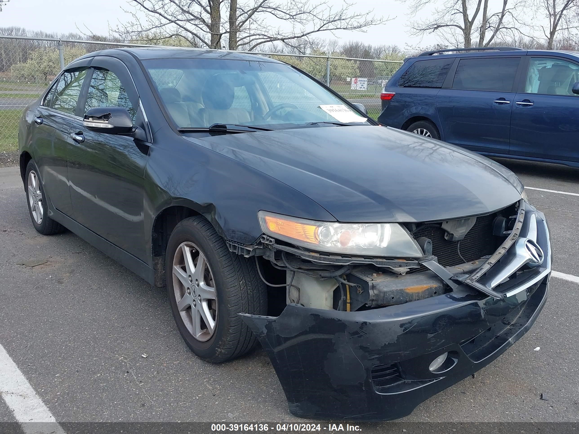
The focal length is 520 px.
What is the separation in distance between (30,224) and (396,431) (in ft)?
14.4

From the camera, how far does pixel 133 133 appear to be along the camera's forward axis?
3002 mm

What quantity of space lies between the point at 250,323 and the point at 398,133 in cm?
174

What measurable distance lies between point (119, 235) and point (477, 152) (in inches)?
244

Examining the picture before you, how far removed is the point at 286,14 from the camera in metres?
11.5

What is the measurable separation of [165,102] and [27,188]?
2701mm

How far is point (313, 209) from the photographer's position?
210 cm

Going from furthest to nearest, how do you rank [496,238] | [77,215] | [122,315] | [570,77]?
[570,77]
[77,215]
[122,315]
[496,238]

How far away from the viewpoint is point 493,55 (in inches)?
307

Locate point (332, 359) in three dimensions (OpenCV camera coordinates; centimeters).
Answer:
(16, 54, 199)

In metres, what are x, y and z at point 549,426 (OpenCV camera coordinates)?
(1.11, 0.90, 2.23)

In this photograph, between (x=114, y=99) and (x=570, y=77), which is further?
(x=570, y=77)

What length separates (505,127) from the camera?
24.5ft

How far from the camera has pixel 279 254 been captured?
7.13ft

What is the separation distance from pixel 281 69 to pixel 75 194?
5.81ft

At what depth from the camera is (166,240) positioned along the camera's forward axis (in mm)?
2959

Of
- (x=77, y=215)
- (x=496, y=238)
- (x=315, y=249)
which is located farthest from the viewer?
(x=77, y=215)

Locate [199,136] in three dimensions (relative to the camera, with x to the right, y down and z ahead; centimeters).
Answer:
(-49, -44, 283)

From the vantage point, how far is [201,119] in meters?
3.02

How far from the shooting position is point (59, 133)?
4.00 m

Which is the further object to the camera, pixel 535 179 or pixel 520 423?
pixel 535 179

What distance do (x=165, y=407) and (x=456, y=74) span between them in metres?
7.29

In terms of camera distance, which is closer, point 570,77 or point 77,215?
point 77,215
